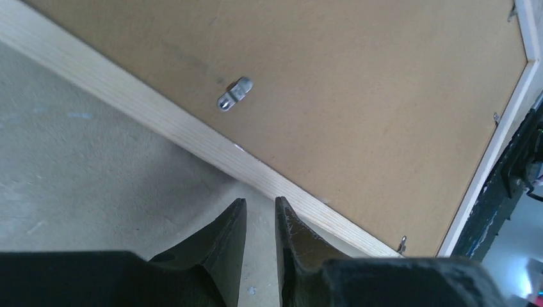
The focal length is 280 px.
### Would a 80 millimetres advance of the TCP along its approach vector fall short of the metal clip at (x=236, y=93)? Write 1 for yes and 0 for no.
0

### what's the side-to-side gap from the fingers to the metal clip at (x=236, y=93)
(Unit: mm) Reply in plain English.
Just about 12 millimetres left.

